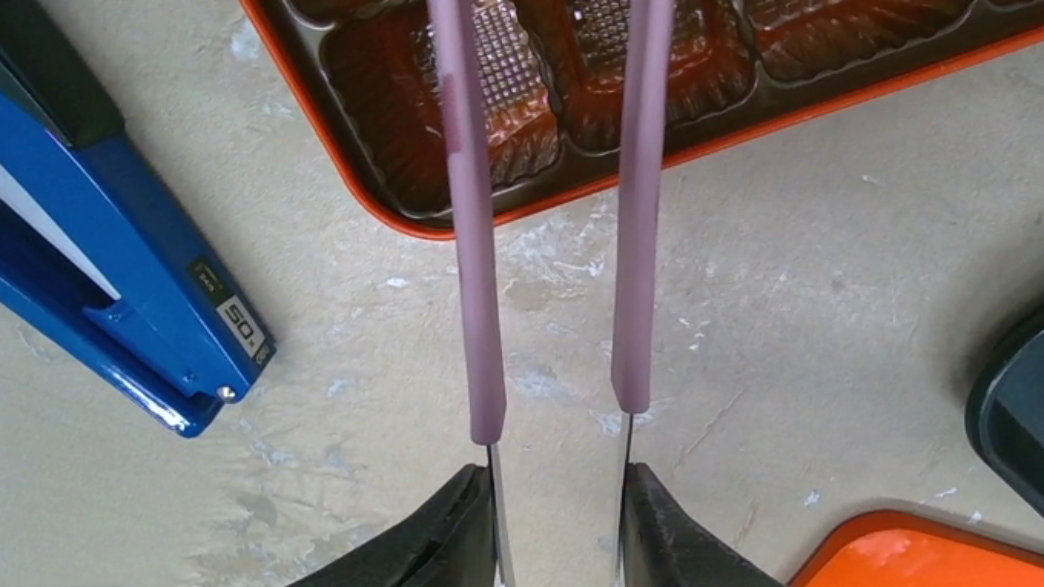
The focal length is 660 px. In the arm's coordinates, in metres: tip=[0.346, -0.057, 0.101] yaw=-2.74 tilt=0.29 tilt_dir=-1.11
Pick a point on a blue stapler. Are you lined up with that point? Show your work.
Blue stapler: at (66, 229)
Going straight down, the gripper lands at: (575, 304)
Gap right in the picture ≈ -0.143 m
Gap up in the picture ≈ 0.035 m
Picture right, in the arm's axes = (cos(yaw), sin(yaw)) = (cos(-2.74), sin(-2.74)) = (-0.920, -0.391)
Picture up, in the arm's axes = (-sin(yaw), cos(yaw)) = (0.391, -0.920)
Move = gap right × picture right + gap up × picture up = -0.143 × (-0.920, -0.391) + 0.035 × (0.391, -0.920) = (0.145, 0.024) m
Goal = tip + move = (0.346, -0.057) + (0.145, 0.024) = (0.491, -0.033) m
Distance to move = √(0.145² + 0.024²) = 0.147 m
Lined up (within 0.02 m)? 0.147 ≥ 0.02, so no
